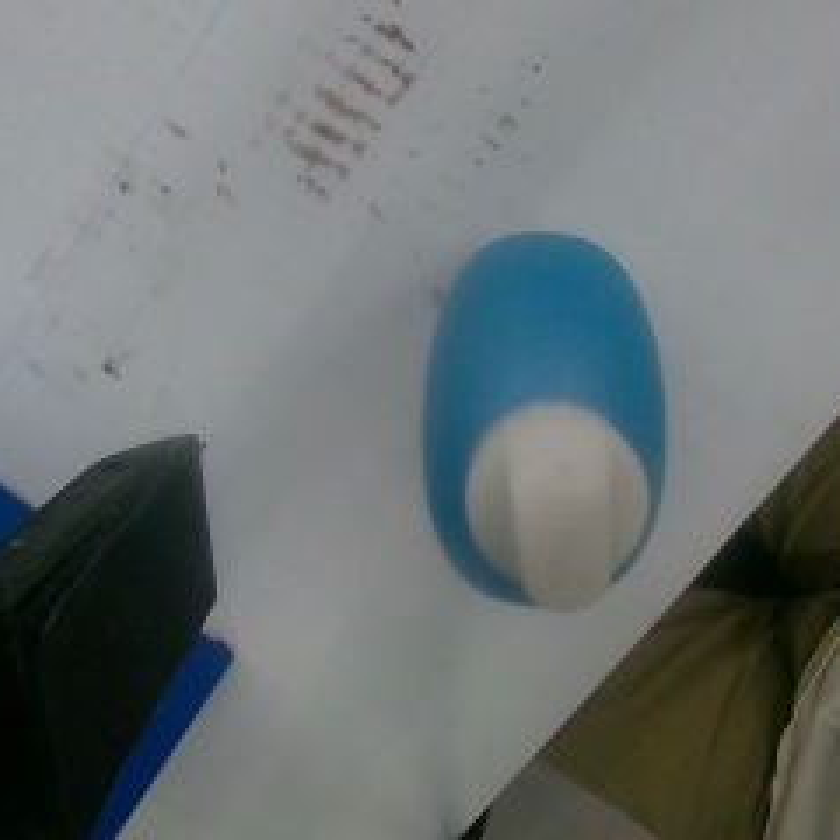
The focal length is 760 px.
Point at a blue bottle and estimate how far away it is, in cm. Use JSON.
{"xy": [547, 418], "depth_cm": 14.1}
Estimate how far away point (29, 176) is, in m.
0.31
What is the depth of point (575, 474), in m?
0.13
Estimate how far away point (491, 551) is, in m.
0.14
